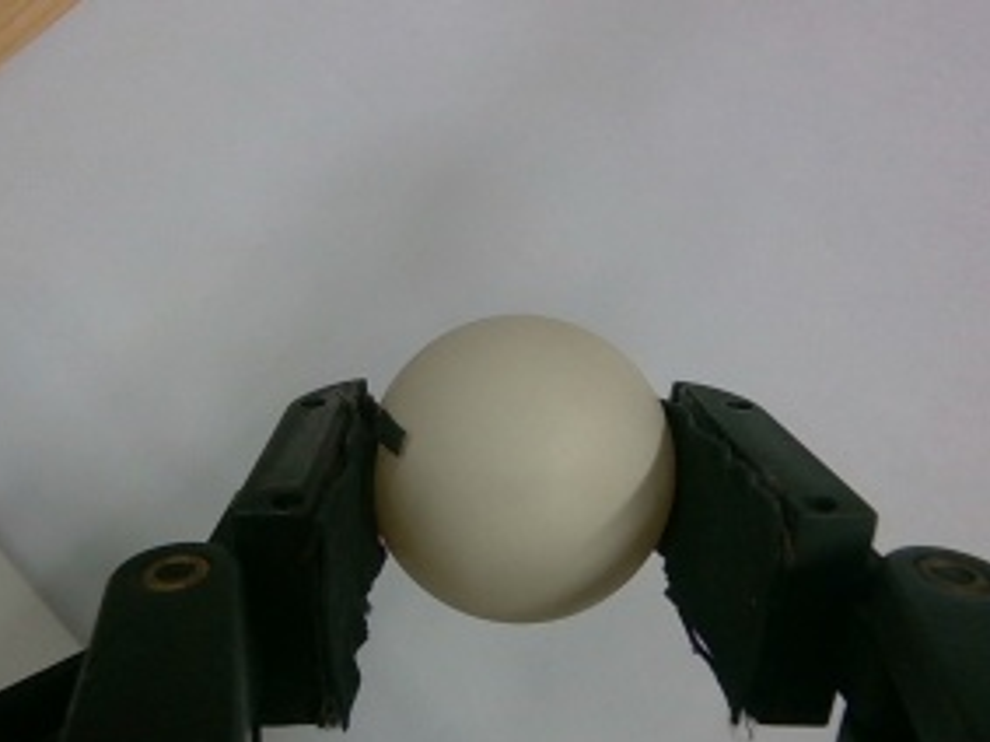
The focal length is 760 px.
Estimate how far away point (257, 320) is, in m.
0.237
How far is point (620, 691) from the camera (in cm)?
21.2
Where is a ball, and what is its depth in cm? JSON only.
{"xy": [526, 481], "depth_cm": 9.1}
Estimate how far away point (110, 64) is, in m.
0.258
